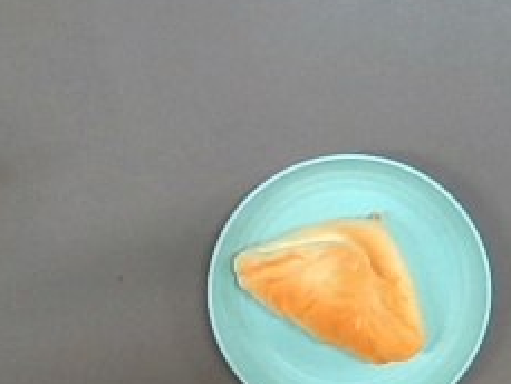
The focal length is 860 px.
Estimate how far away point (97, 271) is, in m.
0.625
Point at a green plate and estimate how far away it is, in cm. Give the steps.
Position in the image: (304, 378)
Opposite edges: (208, 291), (489, 291)
Size in pixels = 489 - 208 = 281 px
Real size ≈ 19.9 cm
Distance from the camera = focal length · real size / size in pixels = 860 · 19.9 / 281 = 60.9 cm
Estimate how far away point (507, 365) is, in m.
0.639
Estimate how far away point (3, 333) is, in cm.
63.4
